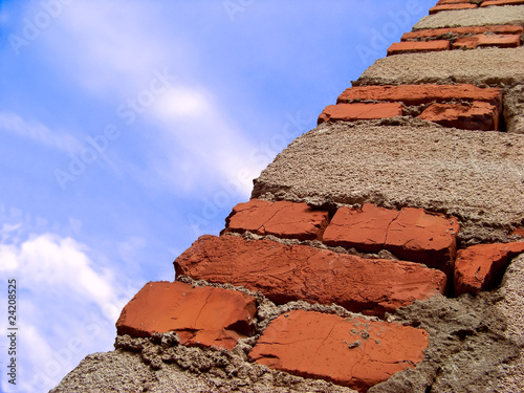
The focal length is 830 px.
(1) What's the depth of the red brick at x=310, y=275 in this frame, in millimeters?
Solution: About 674 millimeters
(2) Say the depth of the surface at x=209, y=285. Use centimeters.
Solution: About 68.4 centimeters
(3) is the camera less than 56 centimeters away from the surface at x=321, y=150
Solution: No
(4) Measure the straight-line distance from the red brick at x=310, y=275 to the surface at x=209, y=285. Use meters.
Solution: About 0.084 meters
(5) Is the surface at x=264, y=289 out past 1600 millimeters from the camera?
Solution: No
